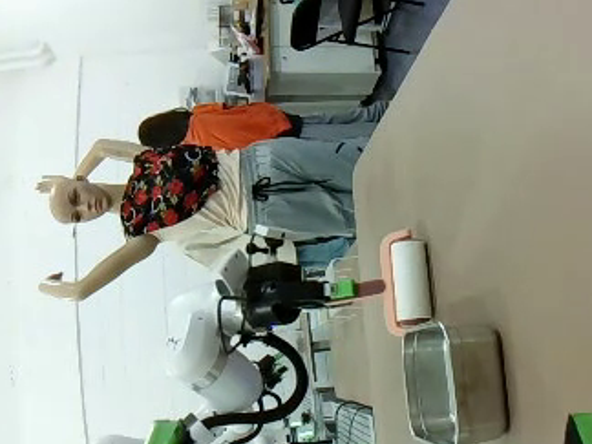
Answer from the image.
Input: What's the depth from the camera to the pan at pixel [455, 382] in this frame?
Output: 57.2 cm
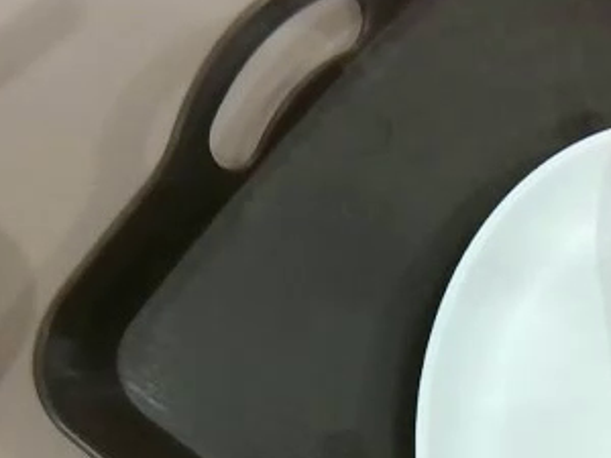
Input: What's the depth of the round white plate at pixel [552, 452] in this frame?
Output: 25.0 cm
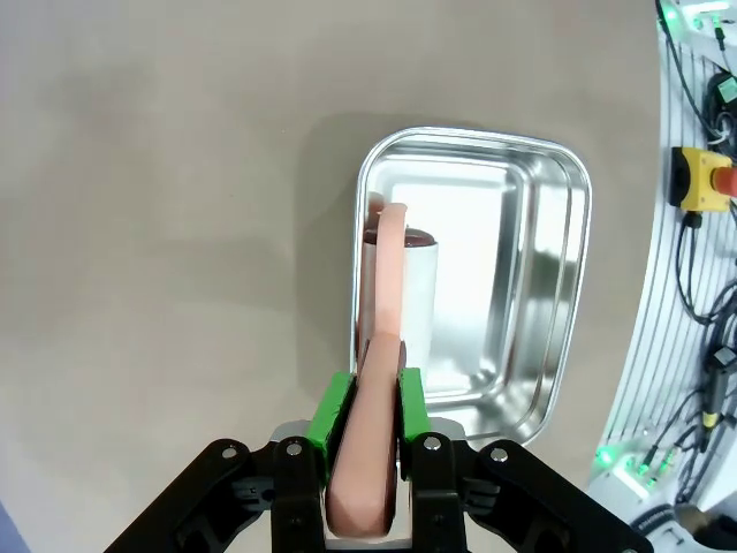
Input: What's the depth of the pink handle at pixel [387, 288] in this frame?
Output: 18.1 cm
